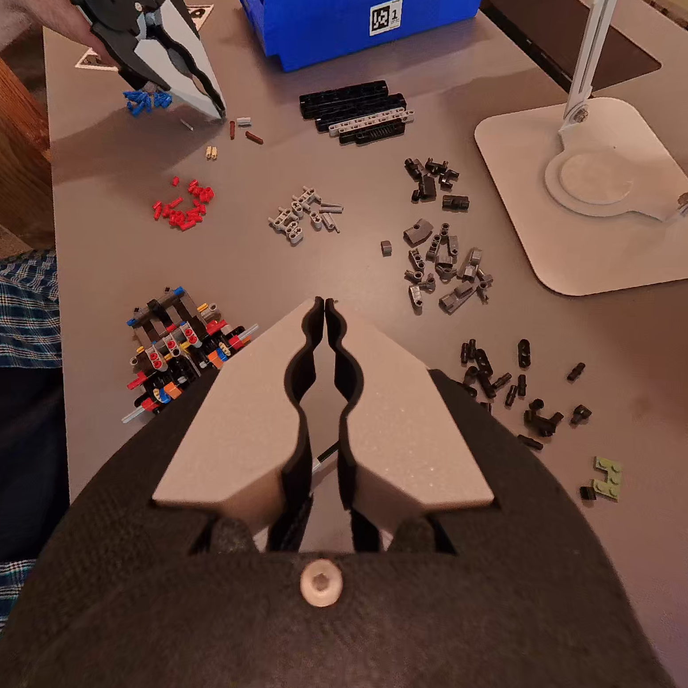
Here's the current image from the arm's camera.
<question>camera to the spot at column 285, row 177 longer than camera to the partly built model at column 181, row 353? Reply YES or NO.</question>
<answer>YES</answer>
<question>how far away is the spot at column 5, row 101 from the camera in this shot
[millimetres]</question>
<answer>567 millimetres</answer>
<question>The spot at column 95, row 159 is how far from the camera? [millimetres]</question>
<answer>400 millimetres</answer>
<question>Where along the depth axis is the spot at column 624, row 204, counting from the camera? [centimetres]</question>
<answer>33.5 centimetres</answer>
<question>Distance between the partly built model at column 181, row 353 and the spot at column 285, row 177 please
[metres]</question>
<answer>0.224 metres</answer>
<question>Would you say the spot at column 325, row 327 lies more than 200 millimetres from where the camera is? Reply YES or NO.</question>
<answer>YES</answer>
